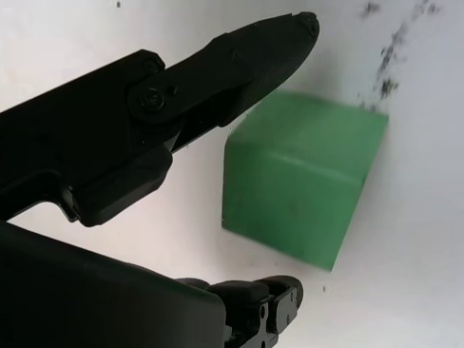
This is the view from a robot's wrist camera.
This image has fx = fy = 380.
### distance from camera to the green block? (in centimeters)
12.8 centimetres

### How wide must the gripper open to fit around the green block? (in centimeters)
4.8 centimetres

